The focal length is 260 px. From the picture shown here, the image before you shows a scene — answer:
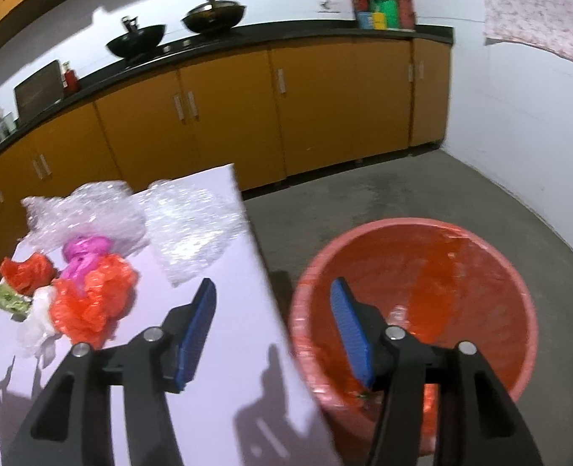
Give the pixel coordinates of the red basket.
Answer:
[495, 266]

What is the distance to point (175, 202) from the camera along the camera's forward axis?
32.6 centimetres

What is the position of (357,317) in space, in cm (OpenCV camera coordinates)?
(2.6, 3.1, 8.8)

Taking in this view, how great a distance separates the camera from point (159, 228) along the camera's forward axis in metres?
0.299

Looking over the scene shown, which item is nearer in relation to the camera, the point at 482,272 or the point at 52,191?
the point at 482,272

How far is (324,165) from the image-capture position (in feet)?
4.268

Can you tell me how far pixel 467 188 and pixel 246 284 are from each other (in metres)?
1.415

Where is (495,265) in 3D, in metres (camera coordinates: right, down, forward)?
(0.266, 0.045, 0.248)

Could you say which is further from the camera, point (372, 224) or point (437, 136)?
point (437, 136)

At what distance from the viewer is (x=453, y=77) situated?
3.762ft

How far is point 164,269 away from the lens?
284 millimetres

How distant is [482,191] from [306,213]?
101.1 centimetres

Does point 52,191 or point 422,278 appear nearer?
point 422,278

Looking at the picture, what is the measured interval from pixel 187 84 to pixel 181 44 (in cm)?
25.6

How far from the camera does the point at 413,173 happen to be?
4.315 feet

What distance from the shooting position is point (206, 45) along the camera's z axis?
76.7 cm

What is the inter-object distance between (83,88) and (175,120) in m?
0.875

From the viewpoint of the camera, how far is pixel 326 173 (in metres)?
1.397
